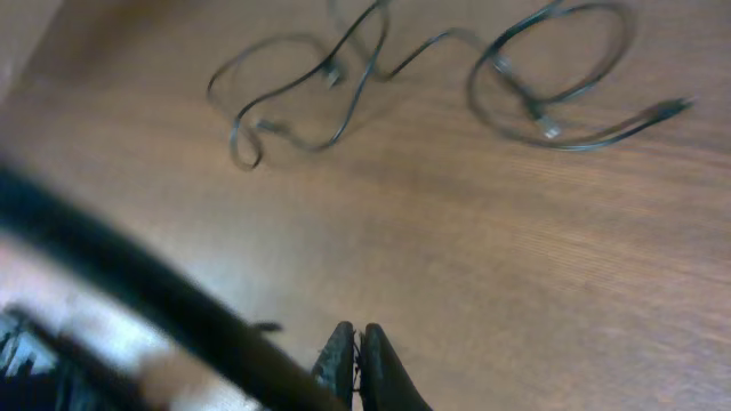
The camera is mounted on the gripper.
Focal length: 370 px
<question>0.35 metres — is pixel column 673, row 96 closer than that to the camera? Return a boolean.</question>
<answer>True</answer>
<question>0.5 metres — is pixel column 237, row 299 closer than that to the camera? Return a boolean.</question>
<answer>True</answer>
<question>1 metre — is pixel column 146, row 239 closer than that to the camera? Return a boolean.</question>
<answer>True</answer>
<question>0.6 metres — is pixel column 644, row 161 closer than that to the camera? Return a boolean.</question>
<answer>True</answer>
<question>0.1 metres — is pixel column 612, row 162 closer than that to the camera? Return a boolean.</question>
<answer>False</answer>
